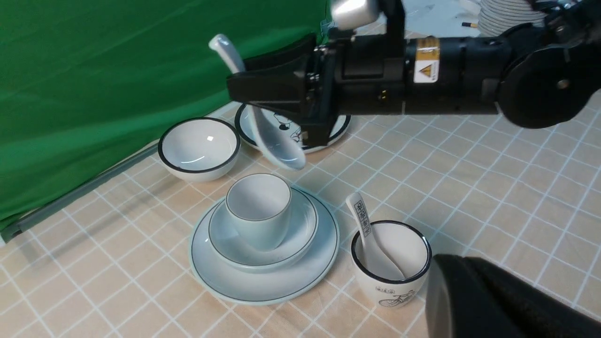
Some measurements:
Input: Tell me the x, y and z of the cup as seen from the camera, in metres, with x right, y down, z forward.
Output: (-0.050, 0.038, 0.487)
